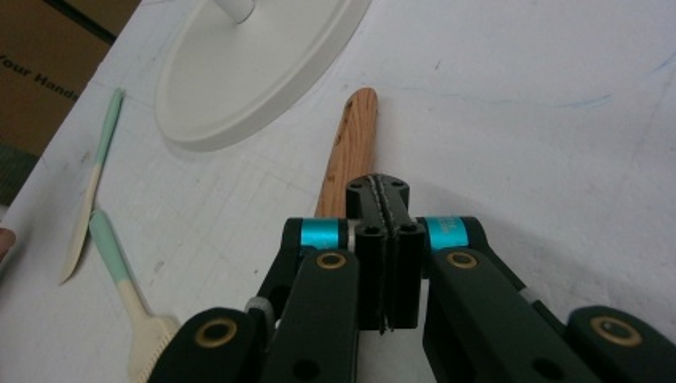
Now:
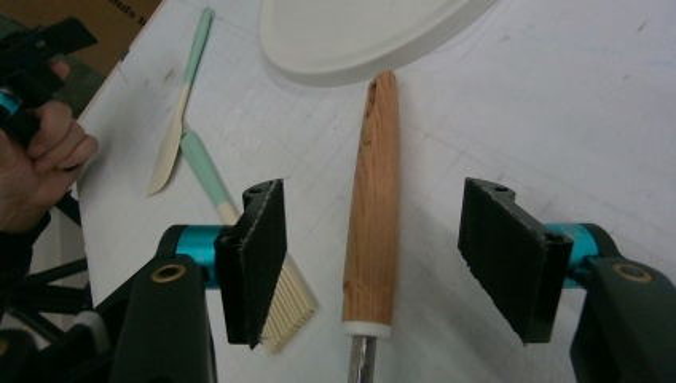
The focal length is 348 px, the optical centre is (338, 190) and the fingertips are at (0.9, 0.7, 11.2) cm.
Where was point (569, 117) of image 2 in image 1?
[393, 151]
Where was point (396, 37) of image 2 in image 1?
[258, 98]
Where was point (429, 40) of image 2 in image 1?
[286, 97]
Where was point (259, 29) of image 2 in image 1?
[155, 104]
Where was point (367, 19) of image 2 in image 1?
[238, 84]
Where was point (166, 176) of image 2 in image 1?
[75, 260]
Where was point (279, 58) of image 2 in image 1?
[172, 129]
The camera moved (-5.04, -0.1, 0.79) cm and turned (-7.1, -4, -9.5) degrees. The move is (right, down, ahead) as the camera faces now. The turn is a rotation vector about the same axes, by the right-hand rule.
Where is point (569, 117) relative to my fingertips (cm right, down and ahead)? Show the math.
In image 1: (393, 151)
Lens distortion: small
With the camera's turn undone = (393, 151) rotated by (7.1, 4, 9.5) degrees = (429, 118)
Parallax in x = 429 - 569 = -140 px
Pixels from centre = 429 - 338 = 91 px
Depth = (focal length · move right - pixels from centre · move ahead) / parallax = (348 · (-5.04) - 91 · 0.79) / (-140) = (-1753.92 - 71.89) / (-140) = -1825.81 / (-140) = 13.0 cm
Right of the camera ≈ 8.8 cm
Down from the camera ≈ -2.8 cm
From the fingertips = (right, down, depth) - fingertips = (8.8, -2.8, 13.0) - (0.9, 0.7, 11.2) = (7.9, -3.5, 1.8) cm
Between the fingers? no
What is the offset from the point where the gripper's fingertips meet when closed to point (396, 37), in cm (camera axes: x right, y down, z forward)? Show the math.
In image 1: (258, 98)
Lens distortion: small
With the camera's turn undone = (258, 98) rotated by (7.1, 4, 9.5) degrees = (301, 41)
Parallax in x = 301 - 396 = -95 px
Pixels from centre = 301 - 338 = -37 px
Depth = (focal length · move right - pixels from centre · move ahead) / parallax = (348 · (-5.04) - (-37) · 0.79) / (-95) = (-1753.92 - (-29.23)) / (-95) = -1724.69 / (-95) = 18.2 cm
Right of the camera = (x - centre x) · depth / focal length = (396 - 338) · 18.2 / 348 = 3.0 cm
Down from the camera = (y - centre y) · depth / focal length = (37 - 190) · 18.2 / 348 = -8.0 cm
From the fingertips = (right, down, depth) - fingertips = (3.0, -8.0, 18.2) - (0.9, 0.7, 11.2) = (2.1, -8.7, 7.0) cm
Between the fingers? no
